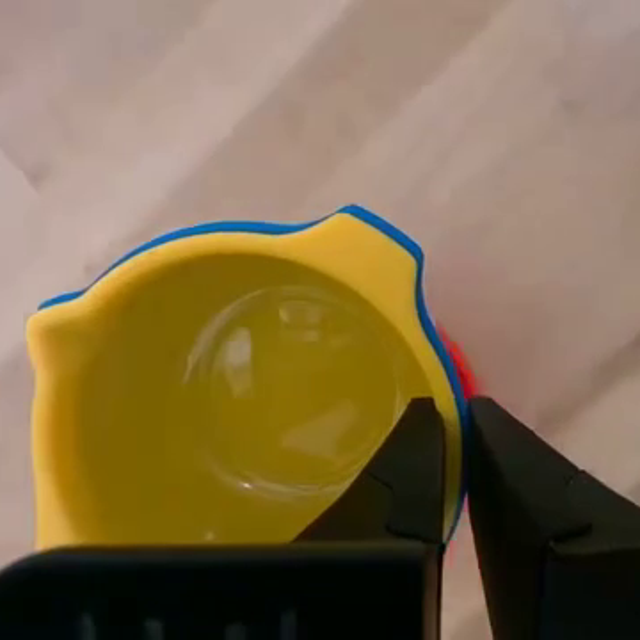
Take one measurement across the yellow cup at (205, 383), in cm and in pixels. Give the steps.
True span ≈ 7.4 cm
Opposite edges: (34, 398), (450, 362)
Span in pixels = √((450 - 34)² + (398 - 362)²) = 418 px
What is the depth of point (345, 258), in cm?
9.3
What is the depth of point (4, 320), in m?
0.277
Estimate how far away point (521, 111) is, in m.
0.241
